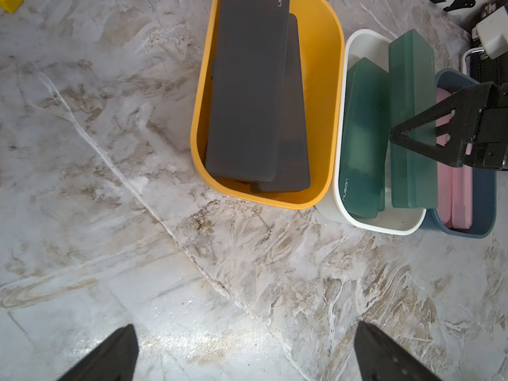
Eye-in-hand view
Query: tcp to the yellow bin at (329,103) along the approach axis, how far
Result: 24.1 centimeters.
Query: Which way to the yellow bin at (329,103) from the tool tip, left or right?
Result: Right.
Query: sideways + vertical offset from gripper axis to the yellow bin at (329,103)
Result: Right 10.2 centimeters, up 7.0 centimeters.
